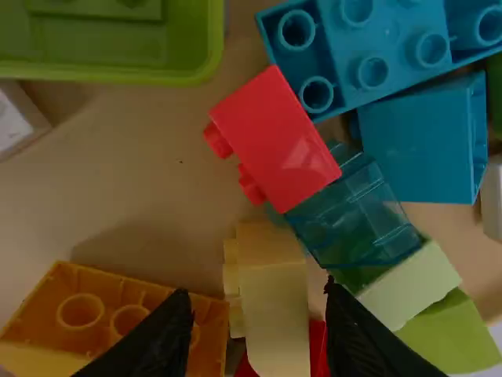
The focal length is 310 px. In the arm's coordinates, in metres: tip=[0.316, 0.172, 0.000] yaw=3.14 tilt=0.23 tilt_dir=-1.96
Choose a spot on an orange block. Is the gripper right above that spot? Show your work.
Orange block: pixel (103, 298)
Spot straight below the gripper: (259, 302)
Gap right in the picture ≈ -0.055 m
Gap up in the picture ≈ -0.007 m
Picture right, in the arm's axes = (cos(yaw), sin(yaw)) = (cos(3.14), sin(3.14)) = (-1.000, 0.002)
Picture up, in the arm's axes = (-sin(yaw), cos(yaw)) = (-0.002, -1.000)
Move = gap right × picture right + gap up × picture up = -0.055 × (-1.000, 0.002) + (-0.007) × (-0.002, -1.000) = (0.055, 0.007) m
Goal = tip + move = (0.316, 0.172) + (0.055, 0.007) = (0.371, 0.179) m
Length of the move = √(0.055² + 0.007²) = 0.055 m
Lined up (within 0.02 m)? 0.055 ≥ 0.02, so no
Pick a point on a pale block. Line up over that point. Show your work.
Pale block: pixel (275, 314)
Spot straight below the gripper: (259, 302)
Gap right in the picture ≈ 0.004 m
Gap up in the picture ≈ 0.001 m
Picture right, in the arm's axes = (cos(yaw), sin(yaw)) = (cos(3.14), sin(3.14)) = (-1.000, 0.002)
Picture up, in the arm's axes = (-sin(yaw), cos(yaw)) = (-0.002, -1.000)
Move = gap right × picture right + gap up × picture up = 0.004 × (-1.000, 0.002) + 0.001 × (-0.002, -1.000) = (-0.004, -0.001) m
Goal = tip + move = (0.316, 0.172) + (-0.004, -0.001) = (0.312, 0.171) m
Length of the move = √((-0.004)² + (-0.001)²) = 0.004 m
Lined up before the move (within 0.02 m)? 0.004 < 0.02, so yes
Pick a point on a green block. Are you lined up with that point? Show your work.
Green block: pixel (408, 286)
Spot straight below the gripper: (259, 302)
Gap right in the picture ≈ 0.043 m
Gap up in the picture ≈ 0.007 m
Picture right, in the arm's axes = (cos(yaw), sin(yaw)) = (cos(3.14), sin(3.14)) = (-1.000, 0.002)
Picture up, in the arm's axes = (-sin(yaw), cos(yaw)) = (-0.002, -1.000)
Move = gap right × picture right + gap up × picture up = 0.043 × (-1.000, 0.002) + 0.007 × (-0.002, -1.000) = (-0.043, -0.007) m
Goal = tip + move = (0.316, 0.172) + (-0.043, -0.007) = (0.273, 0.165) m
Length of the move = √((-0.043)² + (-0.007)²) = 0.044 m
Lined up (within 0.02 m)? 0.044 ≥ 0.02, so no
